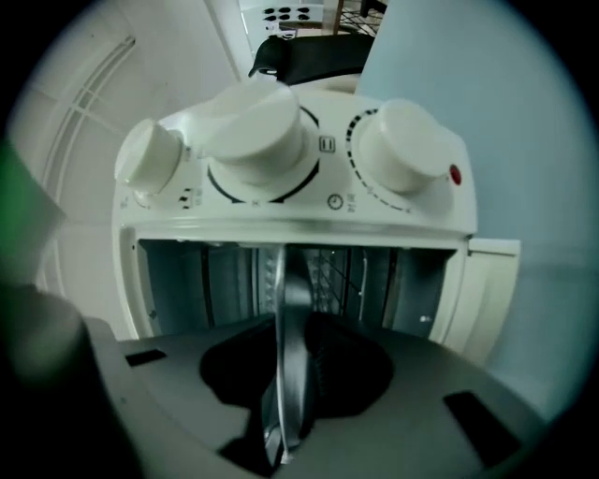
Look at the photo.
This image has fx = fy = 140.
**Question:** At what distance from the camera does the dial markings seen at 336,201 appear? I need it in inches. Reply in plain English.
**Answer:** The distance between the camera and the dial markings seen at 336,201 comes out to 2.1 inches.

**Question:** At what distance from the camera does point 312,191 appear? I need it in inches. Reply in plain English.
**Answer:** The distance between the camera and point 312,191 comes out to 2.1 inches.

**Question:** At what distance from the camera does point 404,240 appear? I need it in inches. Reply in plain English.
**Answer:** The distance between the camera and point 404,240 comes out to 2.4 inches.

